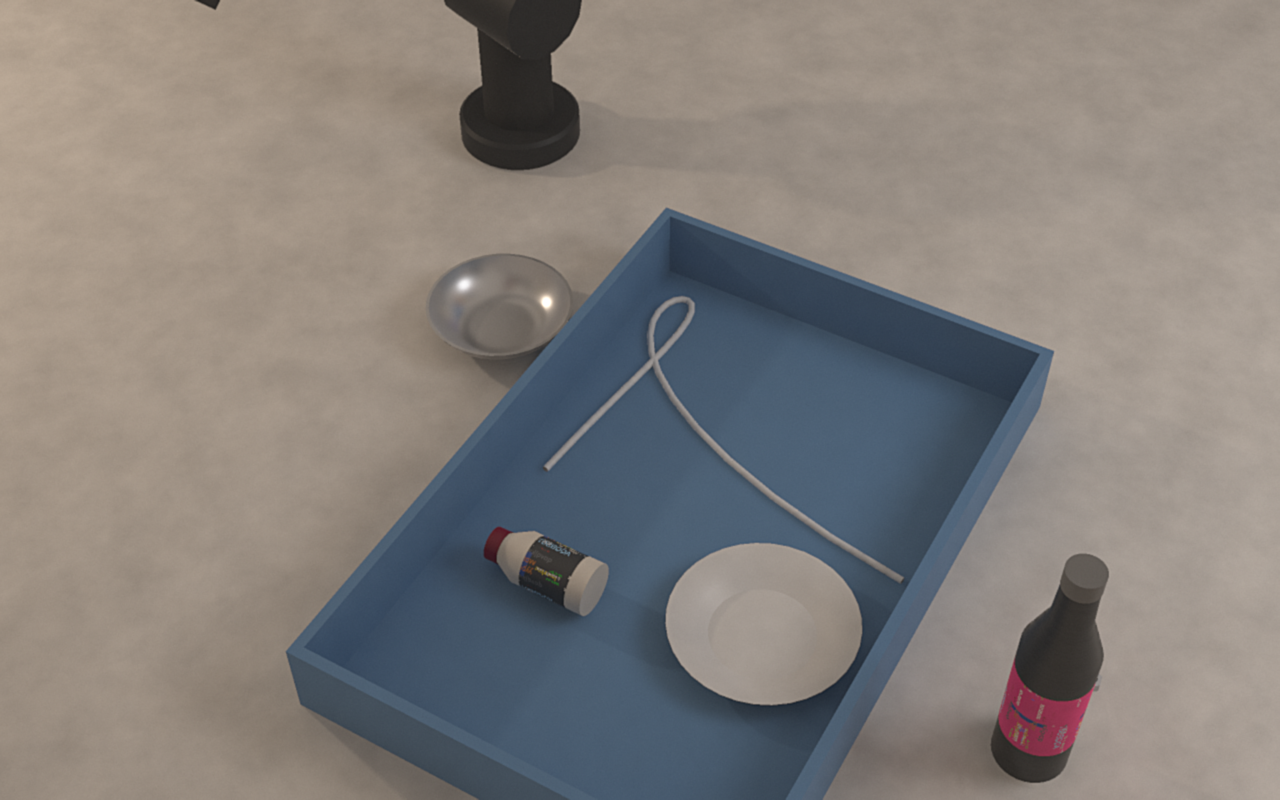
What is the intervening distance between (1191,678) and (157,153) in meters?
1.184

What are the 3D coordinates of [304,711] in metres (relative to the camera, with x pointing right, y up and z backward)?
(-0.268, -0.249, -1.324)

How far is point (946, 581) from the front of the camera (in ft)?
4.626

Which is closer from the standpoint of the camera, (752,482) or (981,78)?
(752,482)

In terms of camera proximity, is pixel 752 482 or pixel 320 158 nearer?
pixel 752 482

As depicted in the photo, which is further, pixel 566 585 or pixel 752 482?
pixel 752 482

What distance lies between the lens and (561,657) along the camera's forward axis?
1.355 metres

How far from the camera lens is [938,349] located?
1.550 meters

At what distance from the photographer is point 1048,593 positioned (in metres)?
1.401

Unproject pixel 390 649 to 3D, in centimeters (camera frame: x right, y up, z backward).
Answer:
(-20.5, -20.5, -136.1)

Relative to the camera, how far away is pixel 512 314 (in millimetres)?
1627

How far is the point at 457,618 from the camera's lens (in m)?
1.382

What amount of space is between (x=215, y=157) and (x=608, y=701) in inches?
32.19

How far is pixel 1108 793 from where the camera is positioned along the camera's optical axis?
1.273m

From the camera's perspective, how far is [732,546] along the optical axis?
4.608ft

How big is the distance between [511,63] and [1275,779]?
0.992 metres

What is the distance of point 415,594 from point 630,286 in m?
0.382

